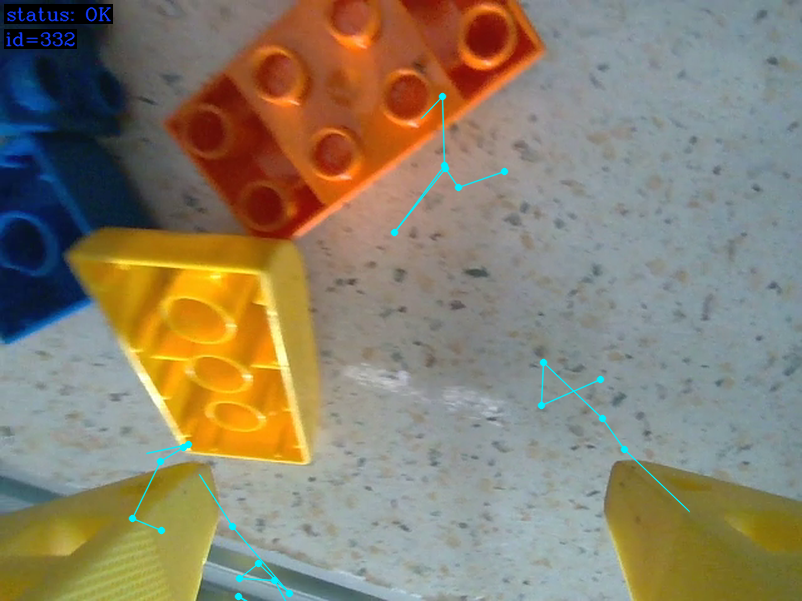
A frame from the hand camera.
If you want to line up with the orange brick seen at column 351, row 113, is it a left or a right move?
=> Left
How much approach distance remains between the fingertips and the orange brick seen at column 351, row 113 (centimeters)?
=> 2.5 centimeters
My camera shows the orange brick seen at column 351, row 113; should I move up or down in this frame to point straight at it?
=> Up
